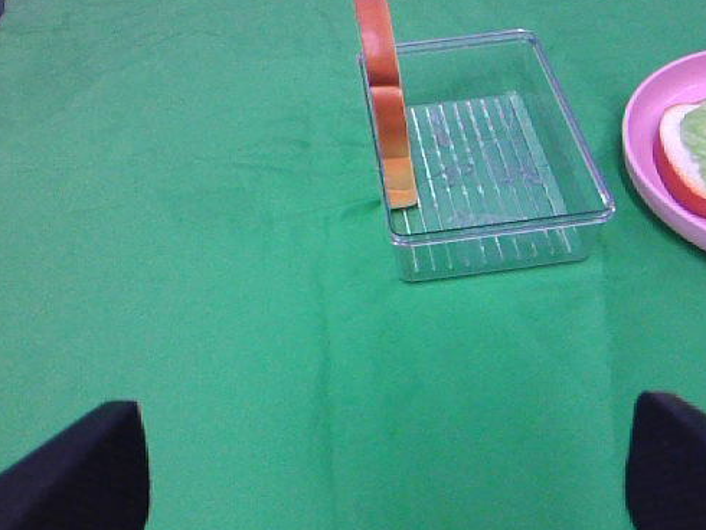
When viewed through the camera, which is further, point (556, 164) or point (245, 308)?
point (556, 164)

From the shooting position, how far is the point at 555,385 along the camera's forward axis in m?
0.393

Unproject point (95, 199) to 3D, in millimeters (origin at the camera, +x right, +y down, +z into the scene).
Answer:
(-182, -47, 515)

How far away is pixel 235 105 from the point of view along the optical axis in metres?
0.570

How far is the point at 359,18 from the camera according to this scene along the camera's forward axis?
0.412 meters

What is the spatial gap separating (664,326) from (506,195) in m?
0.136

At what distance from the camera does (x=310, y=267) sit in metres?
0.460

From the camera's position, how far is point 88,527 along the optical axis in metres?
0.100

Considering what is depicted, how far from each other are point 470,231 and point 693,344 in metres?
0.143

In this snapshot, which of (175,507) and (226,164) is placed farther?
(226,164)

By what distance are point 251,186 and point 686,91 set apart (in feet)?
1.067

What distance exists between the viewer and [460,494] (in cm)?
35.9

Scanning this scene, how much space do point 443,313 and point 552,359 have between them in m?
0.070

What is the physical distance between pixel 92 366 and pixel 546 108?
1.125ft

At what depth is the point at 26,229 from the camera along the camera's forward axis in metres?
0.502

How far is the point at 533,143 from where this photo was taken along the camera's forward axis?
0.515 m

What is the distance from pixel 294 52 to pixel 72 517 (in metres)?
0.557

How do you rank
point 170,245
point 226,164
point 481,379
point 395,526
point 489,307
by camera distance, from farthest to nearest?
point 226,164, point 170,245, point 489,307, point 481,379, point 395,526

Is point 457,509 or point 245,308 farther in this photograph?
point 245,308

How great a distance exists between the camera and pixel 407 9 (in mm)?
637

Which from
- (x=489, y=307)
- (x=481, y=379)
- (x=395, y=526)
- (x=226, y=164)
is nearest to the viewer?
(x=395, y=526)

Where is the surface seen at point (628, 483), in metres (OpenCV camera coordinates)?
(0.046, 0.037, 0.119)

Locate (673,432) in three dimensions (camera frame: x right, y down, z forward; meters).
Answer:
(0.046, 0.024, 0.101)
